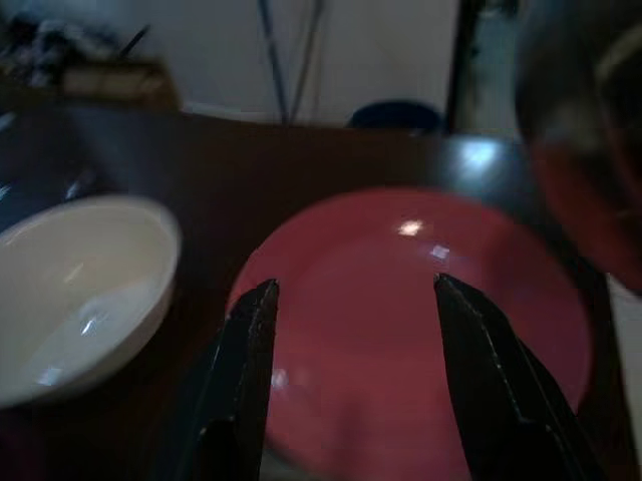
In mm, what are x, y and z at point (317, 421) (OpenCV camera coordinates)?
(-4, 105, 238)

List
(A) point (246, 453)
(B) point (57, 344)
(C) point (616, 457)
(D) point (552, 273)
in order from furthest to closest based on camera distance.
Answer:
(B) point (57, 344) → (D) point (552, 273) → (C) point (616, 457) → (A) point (246, 453)

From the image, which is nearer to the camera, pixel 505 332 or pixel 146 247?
pixel 505 332

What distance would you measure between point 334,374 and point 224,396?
0.205 meters

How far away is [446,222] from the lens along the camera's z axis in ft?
1.044

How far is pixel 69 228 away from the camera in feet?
1.118

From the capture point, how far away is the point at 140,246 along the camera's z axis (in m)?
0.334

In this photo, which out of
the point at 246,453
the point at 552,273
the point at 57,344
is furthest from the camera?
the point at 57,344

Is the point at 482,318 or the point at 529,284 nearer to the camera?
the point at 482,318

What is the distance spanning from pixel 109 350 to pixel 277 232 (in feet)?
0.484

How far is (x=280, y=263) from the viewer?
12.81 inches

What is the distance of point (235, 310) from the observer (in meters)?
0.090

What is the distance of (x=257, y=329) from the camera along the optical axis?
85 millimetres

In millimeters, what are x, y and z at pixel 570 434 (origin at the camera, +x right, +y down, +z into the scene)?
(38, 30, 62)

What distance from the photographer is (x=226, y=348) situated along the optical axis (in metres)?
0.078

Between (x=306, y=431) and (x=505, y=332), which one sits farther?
(x=306, y=431)

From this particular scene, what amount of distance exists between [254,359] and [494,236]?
25.9 cm

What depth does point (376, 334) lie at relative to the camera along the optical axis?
0.279 meters

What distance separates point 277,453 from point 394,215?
0.193 meters

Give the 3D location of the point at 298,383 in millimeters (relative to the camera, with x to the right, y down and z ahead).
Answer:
(-16, 90, 261)

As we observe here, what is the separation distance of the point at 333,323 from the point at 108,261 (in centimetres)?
20.1

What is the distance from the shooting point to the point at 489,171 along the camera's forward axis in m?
0.380

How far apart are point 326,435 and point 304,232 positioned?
0.161m
